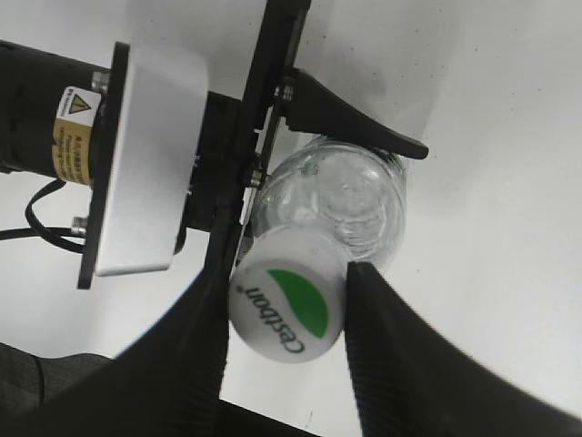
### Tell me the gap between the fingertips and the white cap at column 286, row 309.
0.7cm

